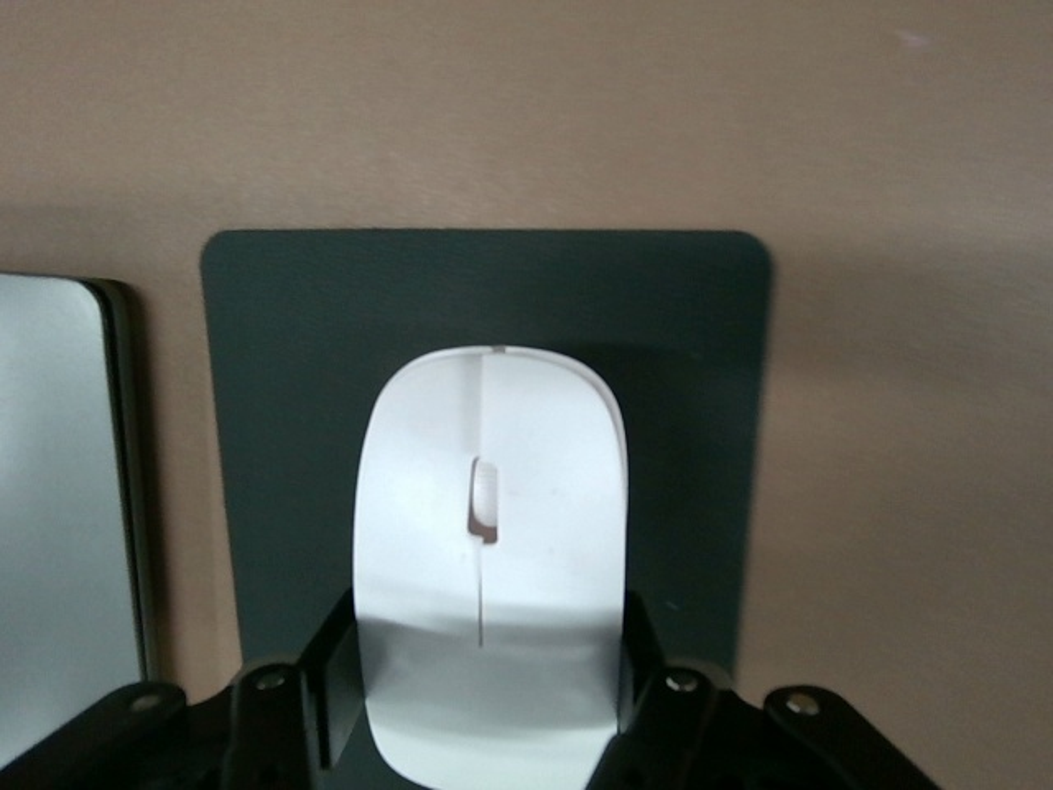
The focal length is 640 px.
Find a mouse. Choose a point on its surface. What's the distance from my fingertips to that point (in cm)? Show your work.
Where the fingertips would meet: at (491, 643), depth ≈ 16.4 cm
Mouse: at (489, 542), depth ≈ 13.7 cm
Forward = object depth − fingertip depth = 13.7 − 16.4 = -2.7 cm
Right of the fingertips ≈ 0.1 cm
Down from the fingertips ≈ -3.2 cm
Total distance = √(forward² + right² + down²) = √((-2.7)² + 0.1² + (-3.2)²) = 4.2 cm
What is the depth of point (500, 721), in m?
0.148
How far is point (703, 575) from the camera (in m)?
0.183
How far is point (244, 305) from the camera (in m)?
0.188
